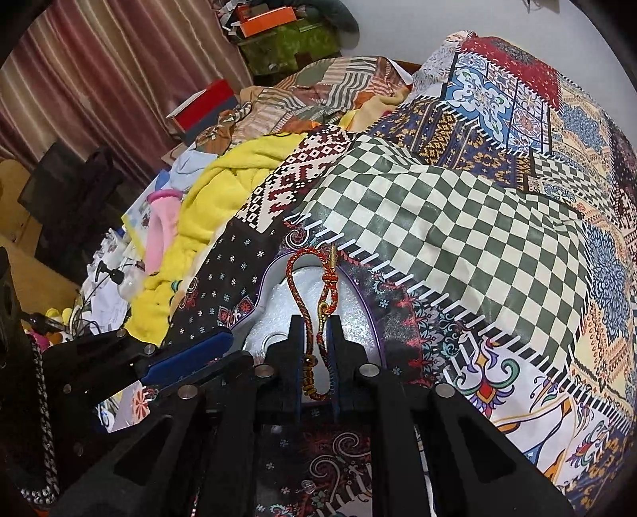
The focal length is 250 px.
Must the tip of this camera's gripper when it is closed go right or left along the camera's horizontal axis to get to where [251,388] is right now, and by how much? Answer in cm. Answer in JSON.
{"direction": "left", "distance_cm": 2.0}

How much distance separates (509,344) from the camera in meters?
0.110

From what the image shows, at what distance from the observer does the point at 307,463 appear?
0.123 m

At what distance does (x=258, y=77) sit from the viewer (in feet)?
4.035

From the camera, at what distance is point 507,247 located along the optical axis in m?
0.133

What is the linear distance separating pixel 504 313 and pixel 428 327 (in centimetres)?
5.5

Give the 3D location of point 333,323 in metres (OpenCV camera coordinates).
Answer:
(0.011, 0.027, 0.110)

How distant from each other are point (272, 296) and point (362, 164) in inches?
5.29

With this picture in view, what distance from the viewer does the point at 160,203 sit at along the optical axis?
0.460m

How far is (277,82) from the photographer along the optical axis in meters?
1.194

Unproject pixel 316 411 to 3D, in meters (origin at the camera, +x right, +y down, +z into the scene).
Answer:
(0.004, 0.099, 0.143)

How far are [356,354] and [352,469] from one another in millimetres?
102

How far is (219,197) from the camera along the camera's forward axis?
1.033 feet

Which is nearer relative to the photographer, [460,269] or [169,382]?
[169,382]

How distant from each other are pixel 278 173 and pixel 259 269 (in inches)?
4.66

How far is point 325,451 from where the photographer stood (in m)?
0.127

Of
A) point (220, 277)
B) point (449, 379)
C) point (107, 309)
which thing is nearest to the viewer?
point (449, 379)

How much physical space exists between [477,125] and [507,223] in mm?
225

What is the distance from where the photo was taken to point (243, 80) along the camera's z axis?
1.207 metres

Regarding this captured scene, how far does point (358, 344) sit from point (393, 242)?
0.103 metres

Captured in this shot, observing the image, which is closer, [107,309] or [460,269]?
[460,269]

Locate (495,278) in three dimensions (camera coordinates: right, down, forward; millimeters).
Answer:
(122, 10, 129)

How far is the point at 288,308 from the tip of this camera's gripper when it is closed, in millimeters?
31

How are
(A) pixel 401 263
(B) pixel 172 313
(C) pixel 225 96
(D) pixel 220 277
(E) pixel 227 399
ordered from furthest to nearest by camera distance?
1. (C) pixel 225 96
2. (B) pixel 172 313
3. (D) pixel 220 277
4. (A) pixel 401 263
5. (E) pixel 227 399

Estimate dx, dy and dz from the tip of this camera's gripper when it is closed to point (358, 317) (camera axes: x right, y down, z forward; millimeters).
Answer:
(31, 0, 31)

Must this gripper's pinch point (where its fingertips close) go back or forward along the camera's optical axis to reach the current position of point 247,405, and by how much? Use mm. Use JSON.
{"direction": "back", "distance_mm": 68}

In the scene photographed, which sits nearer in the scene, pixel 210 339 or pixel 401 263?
pixel 210 339
